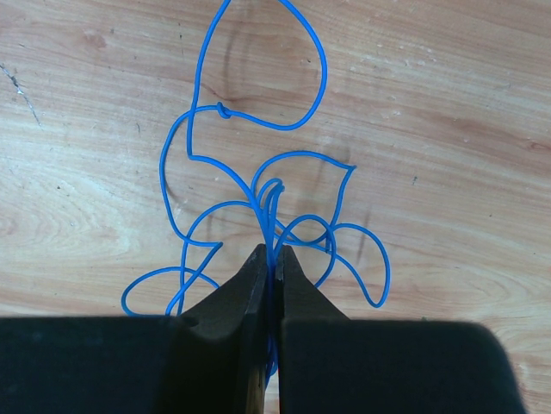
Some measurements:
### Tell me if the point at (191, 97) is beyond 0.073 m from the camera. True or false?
true

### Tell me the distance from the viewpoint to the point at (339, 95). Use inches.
6.6 in from the camera.

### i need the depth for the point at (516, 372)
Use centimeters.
Roughly 21.5 cm.

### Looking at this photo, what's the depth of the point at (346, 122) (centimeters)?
Roughly 17.1 cm from the viewpoint.

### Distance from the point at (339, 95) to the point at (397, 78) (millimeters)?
27 mm

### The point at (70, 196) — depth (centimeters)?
18.4 cm, roughly.

